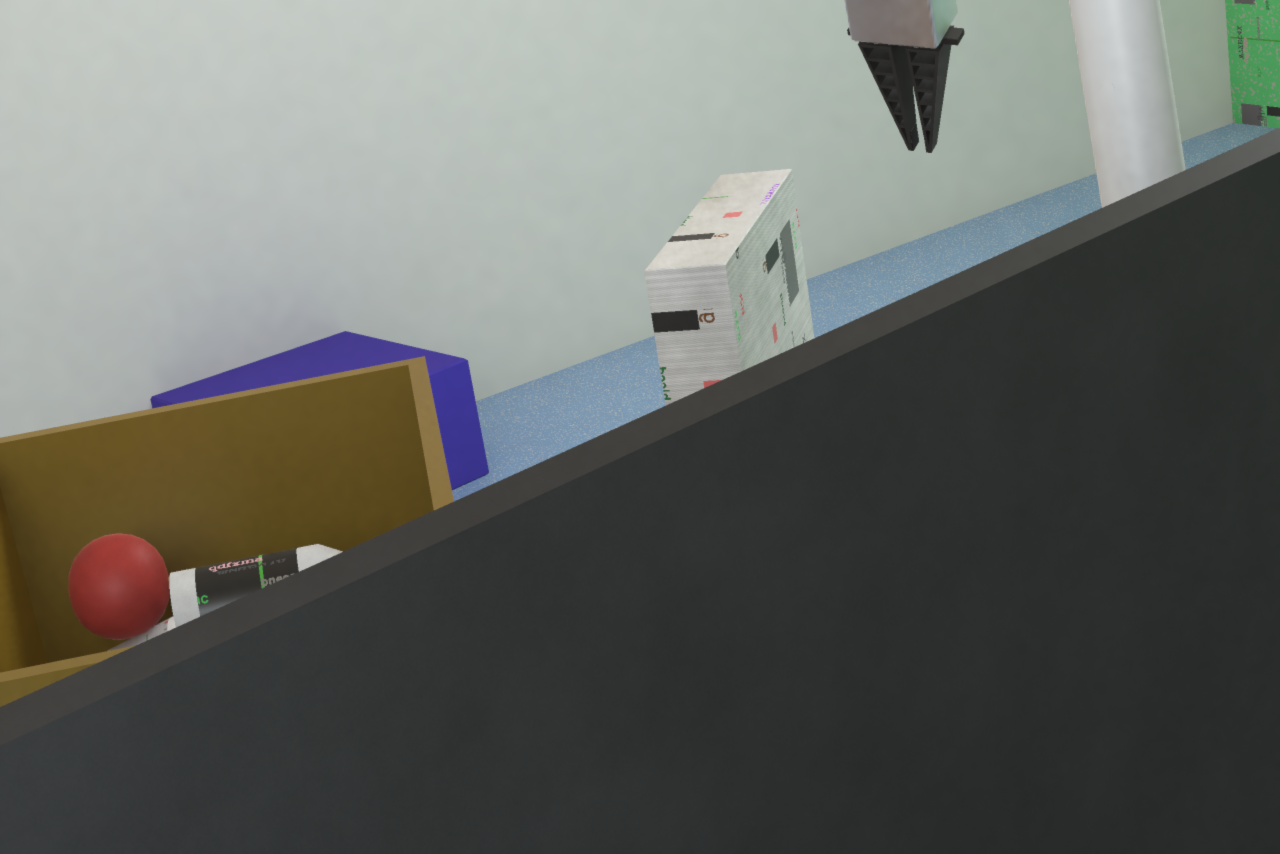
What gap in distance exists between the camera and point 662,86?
4.387m

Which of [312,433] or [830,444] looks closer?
[830,444]

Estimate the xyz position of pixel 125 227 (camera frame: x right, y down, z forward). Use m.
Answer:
(-0.863, -0.335, 3.814)

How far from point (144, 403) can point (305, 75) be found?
632 millimetres

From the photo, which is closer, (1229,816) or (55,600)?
(1229,816)

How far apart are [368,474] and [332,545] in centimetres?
5.6

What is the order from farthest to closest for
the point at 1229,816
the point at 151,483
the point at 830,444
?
the point at 151,483
the point at 1229,816
the point at 830,444

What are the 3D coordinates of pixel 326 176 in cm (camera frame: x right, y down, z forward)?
(-55.3, -44.2, 401.1)

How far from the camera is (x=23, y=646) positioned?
146.2cm

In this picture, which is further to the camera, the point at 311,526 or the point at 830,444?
the point at 311,526

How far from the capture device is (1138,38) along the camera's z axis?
4.739 feet

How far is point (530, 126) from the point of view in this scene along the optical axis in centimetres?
423.3

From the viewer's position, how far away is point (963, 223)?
16.078ft

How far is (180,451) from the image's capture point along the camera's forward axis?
1.499m

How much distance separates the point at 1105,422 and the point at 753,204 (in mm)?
750

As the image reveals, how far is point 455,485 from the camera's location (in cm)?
386.1

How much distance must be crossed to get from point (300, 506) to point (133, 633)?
186mm

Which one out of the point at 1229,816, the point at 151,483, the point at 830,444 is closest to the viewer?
the point at 830,444

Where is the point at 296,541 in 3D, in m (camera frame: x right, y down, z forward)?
(-0.231, 0.077, 1.531)

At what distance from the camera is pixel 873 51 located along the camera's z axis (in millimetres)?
1833

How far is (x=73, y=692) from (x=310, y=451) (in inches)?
37.65

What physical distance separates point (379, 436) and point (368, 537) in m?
0.072

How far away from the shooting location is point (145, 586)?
135.8 cm
